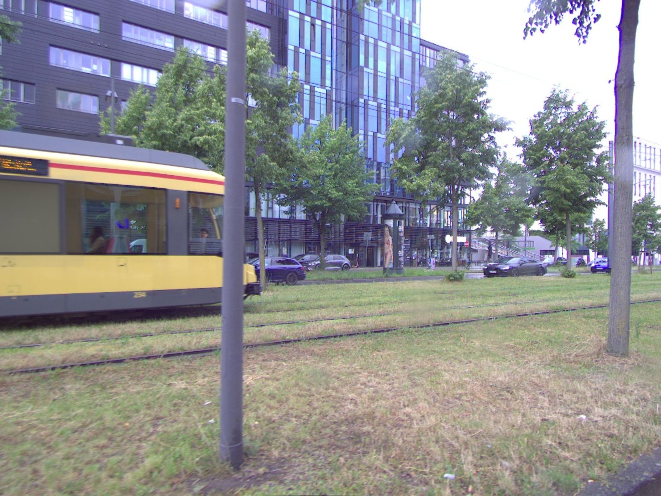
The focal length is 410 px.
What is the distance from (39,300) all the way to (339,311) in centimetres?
565

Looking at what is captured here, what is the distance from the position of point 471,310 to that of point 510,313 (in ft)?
2.65

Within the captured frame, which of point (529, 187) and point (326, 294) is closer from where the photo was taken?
point (326, 294)

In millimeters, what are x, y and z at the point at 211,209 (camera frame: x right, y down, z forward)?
(-2484, -773, 8398)

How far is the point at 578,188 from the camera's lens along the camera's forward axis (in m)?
25.1

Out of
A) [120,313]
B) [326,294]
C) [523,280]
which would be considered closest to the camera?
[120,313]

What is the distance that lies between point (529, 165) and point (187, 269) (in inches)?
943

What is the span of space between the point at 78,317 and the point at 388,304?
6.76 metres

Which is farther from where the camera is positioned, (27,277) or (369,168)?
(369,168)

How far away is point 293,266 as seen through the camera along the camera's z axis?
20839 mm

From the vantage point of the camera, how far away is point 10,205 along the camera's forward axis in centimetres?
651

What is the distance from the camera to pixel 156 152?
795cm

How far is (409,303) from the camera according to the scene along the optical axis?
411 inches

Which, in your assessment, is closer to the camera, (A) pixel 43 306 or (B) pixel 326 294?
(A) pixel 43 306

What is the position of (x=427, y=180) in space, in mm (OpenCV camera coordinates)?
(4383, -2915, 18617)

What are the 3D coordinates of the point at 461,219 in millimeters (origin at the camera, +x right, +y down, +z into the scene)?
(12982, -2690, 41103)

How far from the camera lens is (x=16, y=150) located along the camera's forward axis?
6584 millimetres

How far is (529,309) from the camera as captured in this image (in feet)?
31.5

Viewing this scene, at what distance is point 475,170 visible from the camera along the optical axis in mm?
18666

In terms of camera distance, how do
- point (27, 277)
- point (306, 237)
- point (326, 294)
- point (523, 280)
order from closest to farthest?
1. point (27, 277)
2. point (326, 294)
3. point (523, 280)
4. point (306, 237)

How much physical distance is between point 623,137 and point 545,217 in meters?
44.7

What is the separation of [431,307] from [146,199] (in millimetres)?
7438

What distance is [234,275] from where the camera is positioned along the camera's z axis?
244 cm
